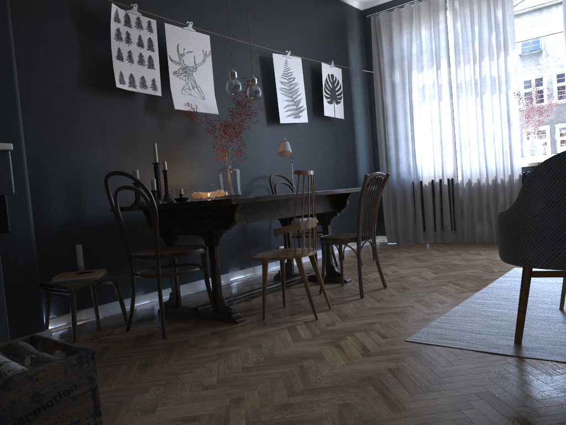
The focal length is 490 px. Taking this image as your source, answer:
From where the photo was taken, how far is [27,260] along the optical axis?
2649 millimetres

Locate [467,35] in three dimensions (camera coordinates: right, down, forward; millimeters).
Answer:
(1981, -1982, 5266)

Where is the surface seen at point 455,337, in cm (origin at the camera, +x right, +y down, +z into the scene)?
(79, 54, 225)

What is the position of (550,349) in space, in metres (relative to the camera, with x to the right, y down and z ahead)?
(1.10, 0.53, 2.01)

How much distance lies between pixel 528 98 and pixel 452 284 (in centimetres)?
297

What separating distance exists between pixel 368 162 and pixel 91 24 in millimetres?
3830

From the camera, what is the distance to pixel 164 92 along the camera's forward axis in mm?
3768

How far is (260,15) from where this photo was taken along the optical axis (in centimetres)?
467

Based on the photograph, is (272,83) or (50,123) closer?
(50,123)

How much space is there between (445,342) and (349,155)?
12.8 ft

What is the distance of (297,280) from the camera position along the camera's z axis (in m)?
3.83

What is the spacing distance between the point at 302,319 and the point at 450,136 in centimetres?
356

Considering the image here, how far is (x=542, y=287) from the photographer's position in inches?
122

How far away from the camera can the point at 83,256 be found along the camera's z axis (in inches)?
127

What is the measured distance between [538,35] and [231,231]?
386 centimetres

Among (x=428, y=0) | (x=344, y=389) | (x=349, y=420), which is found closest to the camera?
(x=349, y=420)

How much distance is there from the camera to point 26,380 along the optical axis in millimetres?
1261

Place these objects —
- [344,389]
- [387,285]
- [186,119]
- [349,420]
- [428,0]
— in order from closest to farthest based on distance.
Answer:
1. [349,420]
2. [344,389]
3. [387,285]
4. [186,119]
5. [428,0]

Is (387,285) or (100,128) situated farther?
(387,285)

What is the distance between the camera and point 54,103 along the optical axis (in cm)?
310

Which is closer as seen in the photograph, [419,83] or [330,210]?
[330,210]

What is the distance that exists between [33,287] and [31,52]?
144 centimetres

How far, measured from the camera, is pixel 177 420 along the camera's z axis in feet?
5.40
